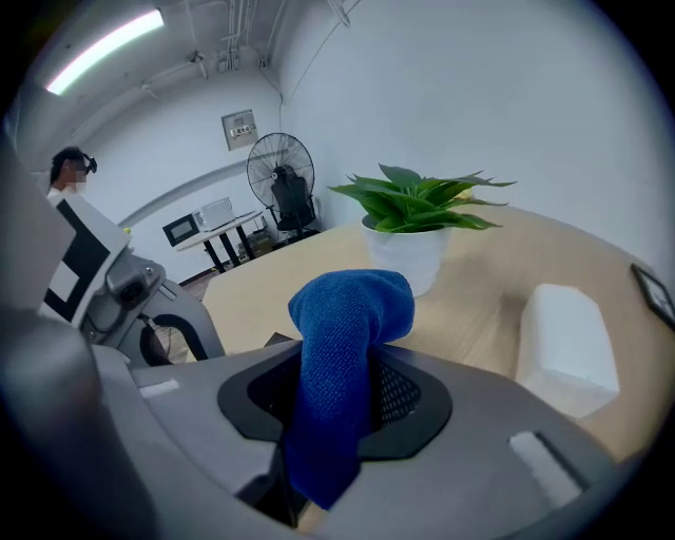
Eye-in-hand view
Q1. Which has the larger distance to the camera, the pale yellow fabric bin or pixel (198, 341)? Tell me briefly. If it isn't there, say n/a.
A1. n/a

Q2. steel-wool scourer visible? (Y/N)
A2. N

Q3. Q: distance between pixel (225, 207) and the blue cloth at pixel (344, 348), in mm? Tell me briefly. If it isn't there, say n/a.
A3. Straight line: 1728 mm.

